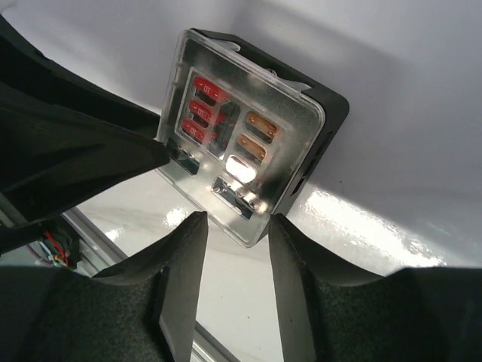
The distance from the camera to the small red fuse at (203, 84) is 15 centimeters.
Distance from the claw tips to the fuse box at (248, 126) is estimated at 5 centimeters.
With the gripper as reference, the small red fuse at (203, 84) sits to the left.
